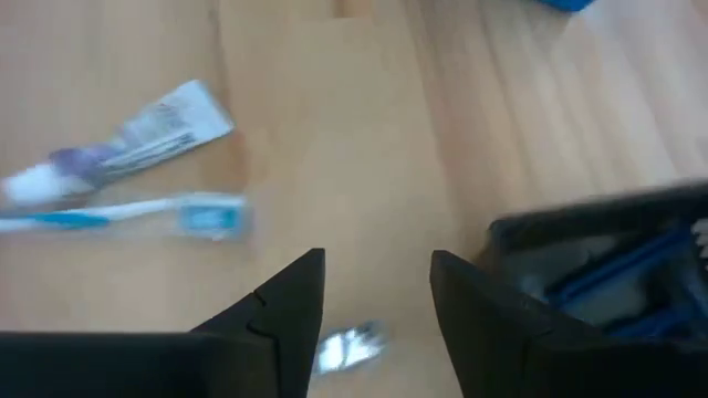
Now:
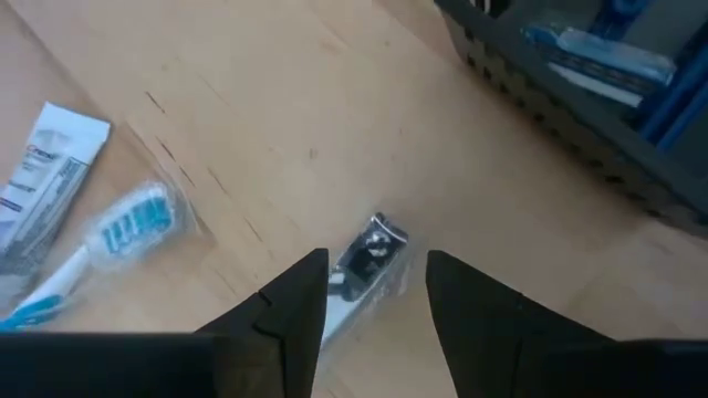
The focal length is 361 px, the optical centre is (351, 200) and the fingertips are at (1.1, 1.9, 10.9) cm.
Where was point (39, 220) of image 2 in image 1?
[138, 160]
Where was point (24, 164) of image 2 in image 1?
[155, 115]
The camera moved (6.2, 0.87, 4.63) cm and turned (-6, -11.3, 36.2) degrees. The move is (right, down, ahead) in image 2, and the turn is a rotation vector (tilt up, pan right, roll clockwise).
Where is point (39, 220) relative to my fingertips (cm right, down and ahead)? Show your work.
In image 1: (138, 160)
Lens distortion: small
Corrected for the turn = (138, 160) rotated by (6, 11.3, -36.2) degrees = (226, 231)
Parallax in x = 226 - 39 = 187 px
Pixels from centre = 226 - 351 = -125 px
Depth = (focal length * move right - pixels from centre * move ahead) / parallax = (361 * 6.2 - (-125) * 4.63) / 187 = (2238.2 - (-578.75)) / 187 = 2816.95 / 187 = 15.1 cm
Right of the camera: about -13.2 cm
Down from the camera: about 0.9 cm
Offset = (right, down, depth) - fingertips = (-13.2, 0.9, 15.1) - (1.1, 1.9, 10.9) = (-14.3, -1.0, 4.2) cm
Would the fingertips close on that exact spot? no
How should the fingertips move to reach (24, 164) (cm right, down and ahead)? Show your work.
In image 1: (155, 115)
Lens distortion: small
Corrected for the turn = (155, 115) rotated by (6, 11.3, -36.2) degrees = (212, 189)
Parallax in x = 212 - 24 = 188 px
Pixels from centre = 212 - 351 = -139 px
Depth = (focal length * move right - pixels from centre * move ahead) / parallax = (361 * 6.2 - (-139) * 4.63) / 188 = (2238.2 - (-643.57)) / 188 = 2881.77 / 188 = 15.3 cm
Right of the camera = (x - centre x) * depth / focal length = (24 - 351) * 15.3 / 361 = -13.9 cm
Down from the camera = (y - centre y) * depth / focal length = (164 - 200) * 15.3 / 361 = -1.5 cm
Offset = (right, down, depth) - fingertips = (-13.9, -1.5, 15.3) - (1.1, 1.9, 10.9) = (-15.0, -3.4, 4.4) cm
Would the fingertips close on that exact spot? no
